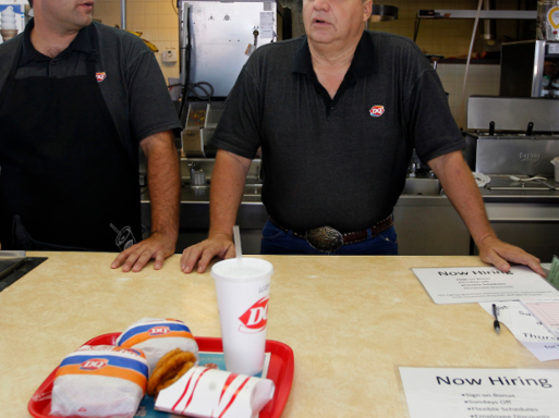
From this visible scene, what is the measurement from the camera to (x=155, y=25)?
4455 millimetres

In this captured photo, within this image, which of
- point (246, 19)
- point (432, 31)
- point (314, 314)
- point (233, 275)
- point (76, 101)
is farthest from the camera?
point (432, 31)

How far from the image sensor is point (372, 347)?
1024 mm

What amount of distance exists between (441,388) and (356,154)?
104 cm

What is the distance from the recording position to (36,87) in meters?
1.81

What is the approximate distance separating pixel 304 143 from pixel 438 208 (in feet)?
4.63

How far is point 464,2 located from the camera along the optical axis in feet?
27.8

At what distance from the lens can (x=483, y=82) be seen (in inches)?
271

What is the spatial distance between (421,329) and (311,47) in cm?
111

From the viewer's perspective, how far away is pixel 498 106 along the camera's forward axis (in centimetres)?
351

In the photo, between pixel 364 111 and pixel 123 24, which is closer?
pixel 364 111

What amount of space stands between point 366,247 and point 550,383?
0.99 m

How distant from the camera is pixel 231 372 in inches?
32.3

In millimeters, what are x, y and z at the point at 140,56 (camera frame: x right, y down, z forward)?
(-488, -535, 1879)

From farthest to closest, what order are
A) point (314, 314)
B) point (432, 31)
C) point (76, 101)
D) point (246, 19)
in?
point (432, 31) → point (246, 19) → point (76, 101) → point (314, 314)

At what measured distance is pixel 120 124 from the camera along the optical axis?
1.88 metres

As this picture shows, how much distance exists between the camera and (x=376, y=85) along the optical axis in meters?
1.83

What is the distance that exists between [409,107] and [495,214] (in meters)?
1.42

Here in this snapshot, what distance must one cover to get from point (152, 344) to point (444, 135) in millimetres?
1257

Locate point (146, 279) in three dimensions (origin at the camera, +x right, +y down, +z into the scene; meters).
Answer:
(-0.33, 0.17, 1.37)

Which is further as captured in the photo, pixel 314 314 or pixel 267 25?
pixel 267 25

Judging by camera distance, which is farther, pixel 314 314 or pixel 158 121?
pixel 158 121

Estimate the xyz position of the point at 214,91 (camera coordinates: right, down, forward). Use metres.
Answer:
(-0.41, -0.73, 3.38)
